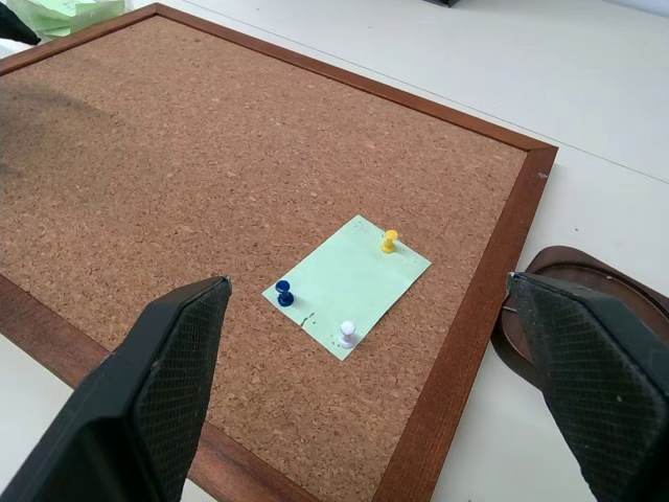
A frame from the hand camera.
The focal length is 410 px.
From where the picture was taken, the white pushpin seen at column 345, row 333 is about 0.174 m away.
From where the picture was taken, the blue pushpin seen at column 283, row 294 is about 0.190 m away.
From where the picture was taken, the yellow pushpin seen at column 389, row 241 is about 0.215 m away.
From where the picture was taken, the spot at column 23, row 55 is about 0.314 m away.
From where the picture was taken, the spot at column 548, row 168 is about 0.274 m away.
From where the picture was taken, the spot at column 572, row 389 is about 0.078 m away.
